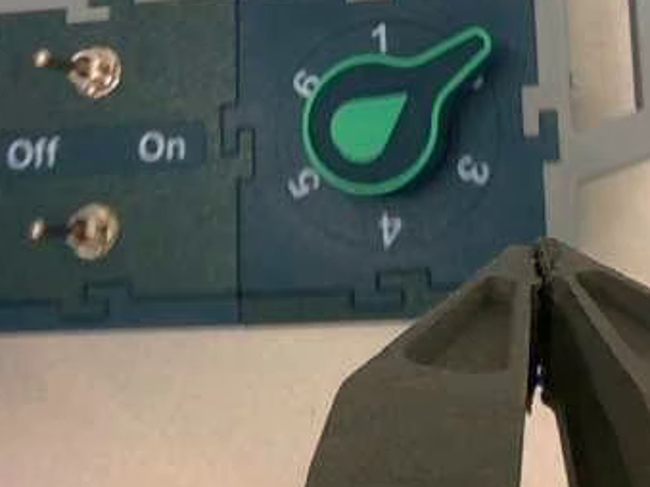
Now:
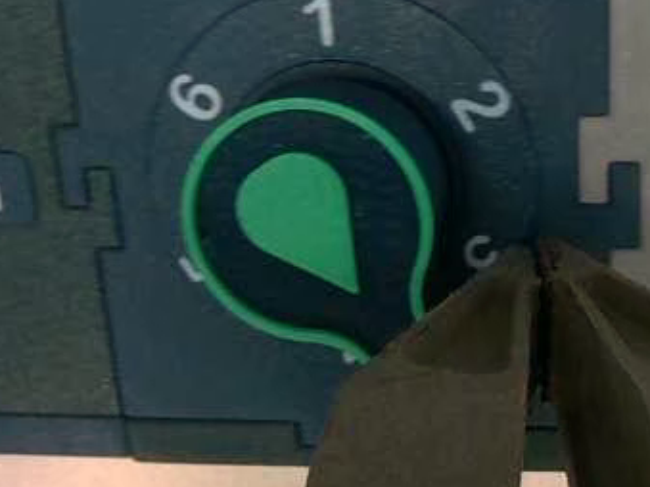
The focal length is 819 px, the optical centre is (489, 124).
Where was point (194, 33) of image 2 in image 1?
[309, 50]
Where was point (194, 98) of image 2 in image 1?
[306, 85]
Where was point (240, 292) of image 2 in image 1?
[329, 169]
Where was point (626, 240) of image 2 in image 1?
[552, 157]
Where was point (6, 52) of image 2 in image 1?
[203, 65]
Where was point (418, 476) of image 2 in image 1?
on the gripper
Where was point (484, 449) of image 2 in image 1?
on the gripper
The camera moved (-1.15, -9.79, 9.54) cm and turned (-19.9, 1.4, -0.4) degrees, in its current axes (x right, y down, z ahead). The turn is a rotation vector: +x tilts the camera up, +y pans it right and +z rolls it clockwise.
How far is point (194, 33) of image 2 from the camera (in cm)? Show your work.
In image 1: (309, 50)
Lens distortion: small
Corrected for the turn = (309, 50) rotated by (19.9, -1.4, 0.4) degrees = (270, -262)
Parallax in y = -262 - 33 = -295 px
Pixels from centre = -262 - 124 = -386 px
Depth = (focal length · move down - pixels from centre · move ahead) / parallax = (819 · (-9.79) - (-386) · 9.54) / (-295) = (-8018.01 - (-3682.44)) / (-295) = -4335.57 / (-295) = 14.7 cm
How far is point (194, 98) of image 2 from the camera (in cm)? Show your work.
In image 1: (306, 85)
Lens distortion: small
Corrected for the turn = (306, 85) rotated by (19.9, -1.4, 0.4) degrees = (270, -220)
Parallax in y = -220 - 98 = -318 px
Pixels from centre = -220 - 124 = -344 px
Depth = (focal length · move down - pixels from centre · move ahead) / parallax = (819 · (-9.79) - (-344) · 9.54) / (-318) = (-8018.01 - (-3281.76)) / (-318) = -4736.25 / (-318) = 14.9 cm
